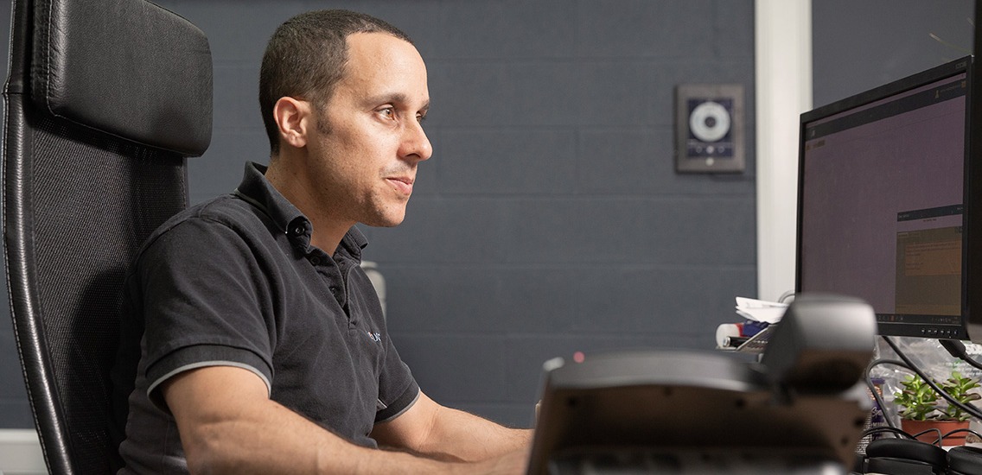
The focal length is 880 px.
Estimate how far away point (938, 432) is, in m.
1.327
